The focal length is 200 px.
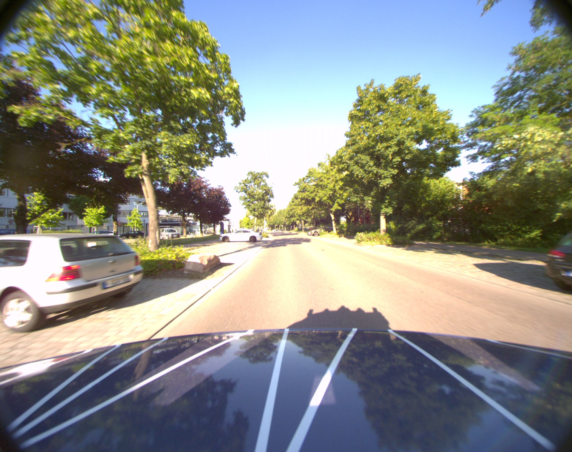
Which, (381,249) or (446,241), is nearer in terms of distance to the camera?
(381,249)

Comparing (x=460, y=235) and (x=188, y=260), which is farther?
(x=460, y=235)

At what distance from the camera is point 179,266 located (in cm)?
707

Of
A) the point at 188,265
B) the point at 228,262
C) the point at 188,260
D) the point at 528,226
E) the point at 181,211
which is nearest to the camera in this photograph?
the point at 188,265

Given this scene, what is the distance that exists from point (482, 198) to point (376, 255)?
29.1 ft

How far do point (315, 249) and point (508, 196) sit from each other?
40.5ft

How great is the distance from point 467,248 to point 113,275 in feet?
59.7

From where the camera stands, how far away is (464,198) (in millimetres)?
15448

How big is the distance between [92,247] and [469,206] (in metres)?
20.5

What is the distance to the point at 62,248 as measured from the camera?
129 inches

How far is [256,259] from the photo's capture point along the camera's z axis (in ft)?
35.8

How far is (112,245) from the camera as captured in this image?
4.15 meters

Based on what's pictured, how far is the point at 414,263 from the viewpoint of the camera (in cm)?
934

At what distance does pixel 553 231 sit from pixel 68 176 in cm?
2951

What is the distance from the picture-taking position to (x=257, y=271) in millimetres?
7955

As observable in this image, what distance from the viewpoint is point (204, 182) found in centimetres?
3911

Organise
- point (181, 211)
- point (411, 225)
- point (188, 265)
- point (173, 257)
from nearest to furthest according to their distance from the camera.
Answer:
point (188, 265) < point (173, 257) < point (411, 225) < point (181, 211)

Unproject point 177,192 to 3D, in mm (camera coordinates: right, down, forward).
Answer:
(-14122, -4585, 25797)

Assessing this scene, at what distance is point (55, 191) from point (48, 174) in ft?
3.33

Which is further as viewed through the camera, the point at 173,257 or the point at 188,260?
the point at 188,260

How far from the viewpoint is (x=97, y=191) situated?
17577 millimetres

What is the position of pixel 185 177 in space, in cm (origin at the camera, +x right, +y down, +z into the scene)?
(-399, -198, 785)

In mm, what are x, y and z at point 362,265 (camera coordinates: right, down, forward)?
(3256, 1630, 8717)
